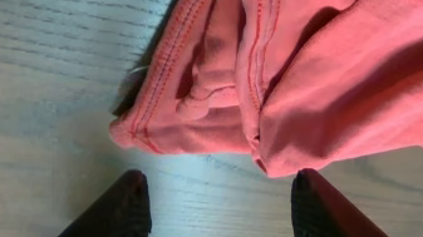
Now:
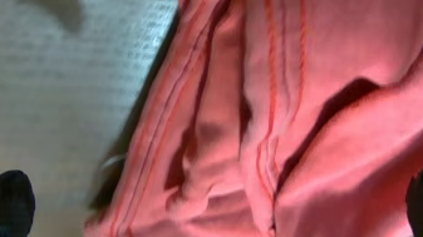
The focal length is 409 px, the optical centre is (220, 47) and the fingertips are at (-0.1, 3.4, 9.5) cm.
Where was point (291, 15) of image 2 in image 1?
out of view
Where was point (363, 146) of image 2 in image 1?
[328, 64]
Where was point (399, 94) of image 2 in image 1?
[351, 16]
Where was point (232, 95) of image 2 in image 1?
[233, 16]
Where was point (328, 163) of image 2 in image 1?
[302, 79]
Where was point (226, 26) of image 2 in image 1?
out of view
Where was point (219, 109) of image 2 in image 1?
[223, 26]
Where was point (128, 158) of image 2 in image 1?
[151, 65]
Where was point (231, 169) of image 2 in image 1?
[229, 78]
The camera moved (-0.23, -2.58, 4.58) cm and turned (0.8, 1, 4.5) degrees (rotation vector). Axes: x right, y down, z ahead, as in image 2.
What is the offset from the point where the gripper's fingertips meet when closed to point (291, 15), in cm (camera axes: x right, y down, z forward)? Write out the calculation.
Same point in image 1: out of view, so can't triangulate
Depth by eye ≈ 8.0 cm
Right of the camera = (x − centre x) × depth ÷ focal length = (291 − 220) × 8.0 ÷ 409 = 1.4 cm
Down from the camera = (y − centre y) × depth ÷ focal length = (15 − 47) × 8.0 ÷ 409 = -0.6 cm
From the fingertips = (right, down, depth) − fingertips = (1.4, -0.6, 8.0) − (-0.1, 3.4, 9.5) = (1.5, -4.0, -1.5) cm
Between the fingers? no
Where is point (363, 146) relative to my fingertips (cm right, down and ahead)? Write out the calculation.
Same point in image 1: (328, 64)
Lens distortion: small
With the camera's turn undone = (328, 64) rotated by (-0.8, -1, -4.5) degrees = (322, 61)
Disparity in y = 61 − 146 = -85 px
Pixels from centre = 61 − 47 = 14 px
Depth = (focal length × move down − pixels from centre × move ahead) ÷ disparity = (409 × (-2.58) − 14 × 4.58) ÷ (-85) = (-1055.22 − 64.12) ÷ (-85) = -1119.34 ÷ (-85) = 13.2 cm
Right of the camera = (x − centre x) × depth ÷ focal length = (363 − 220) × 13.2 ÷ 409 = 4.6 cm
Down from the camera = (y − centre y) × depth ÷ focal length = (146 − 47) × 13.2 ÷ 409 = 3.2 cm
From the fingertips = (right, down, depth) − fingertips = (4.6, 3.2, 13.2) − (-0.1, 3.4, 9.5) = (4.7, -0.2, 3.7) cm
Between the fingers? no
